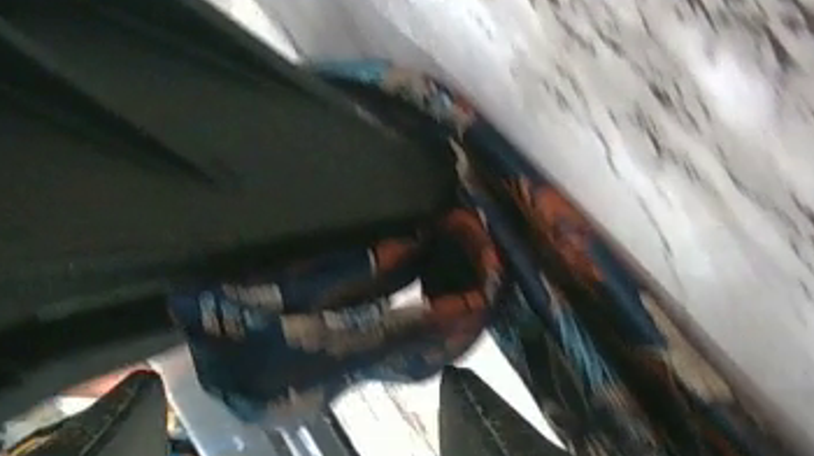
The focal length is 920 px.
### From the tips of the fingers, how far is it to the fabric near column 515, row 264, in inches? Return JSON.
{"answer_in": 1.6}

